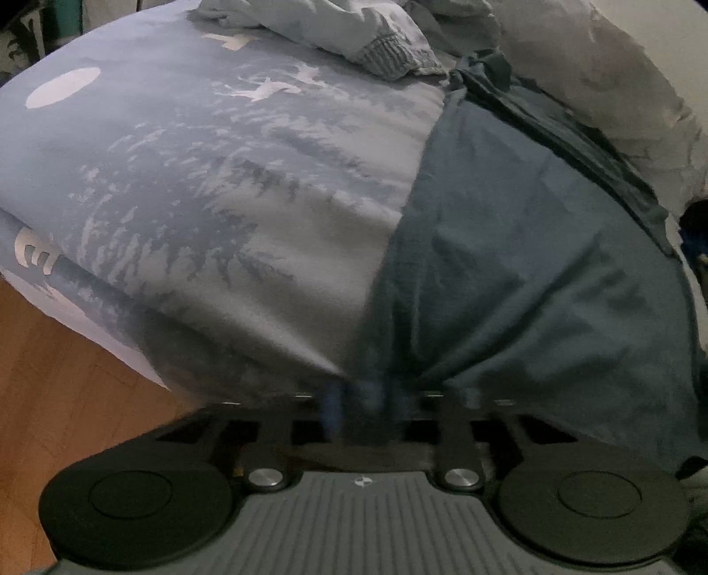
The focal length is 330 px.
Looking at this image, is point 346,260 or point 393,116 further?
point 393,116

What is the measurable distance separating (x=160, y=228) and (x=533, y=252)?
0.206 meters

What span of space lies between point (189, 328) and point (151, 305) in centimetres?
2.2

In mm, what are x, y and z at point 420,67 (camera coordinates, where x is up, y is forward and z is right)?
(243, 269, 54)

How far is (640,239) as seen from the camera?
1.005 feet

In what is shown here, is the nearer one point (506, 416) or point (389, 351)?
point (506, 416)

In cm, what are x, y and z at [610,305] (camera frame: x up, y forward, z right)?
(-0.1, 20.3, 18.6)

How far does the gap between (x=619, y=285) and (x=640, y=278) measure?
0.071m

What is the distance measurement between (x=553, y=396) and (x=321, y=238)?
0.476 feet

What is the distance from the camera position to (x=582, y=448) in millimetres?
62

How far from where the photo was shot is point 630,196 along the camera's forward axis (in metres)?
0.357

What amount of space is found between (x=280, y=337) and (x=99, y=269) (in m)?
0.100

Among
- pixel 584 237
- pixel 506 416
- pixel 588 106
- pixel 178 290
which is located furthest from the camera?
pixel 588 106

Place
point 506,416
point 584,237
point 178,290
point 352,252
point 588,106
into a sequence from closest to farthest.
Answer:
point 506,416 < point 178,290 < point 352,252 < point 584,237 < point 588,106

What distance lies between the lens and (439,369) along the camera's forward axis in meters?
0.142

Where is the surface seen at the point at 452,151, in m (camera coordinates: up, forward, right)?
(0.107, 0.207, 0.058)

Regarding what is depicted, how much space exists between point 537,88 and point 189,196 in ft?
1.999

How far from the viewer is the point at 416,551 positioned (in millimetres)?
41

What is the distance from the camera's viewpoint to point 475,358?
0.147 meters

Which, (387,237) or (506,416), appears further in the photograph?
(387,237)

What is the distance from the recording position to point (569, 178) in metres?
0.284

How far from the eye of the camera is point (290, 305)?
0.440 ft

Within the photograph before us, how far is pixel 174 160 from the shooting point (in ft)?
0.462
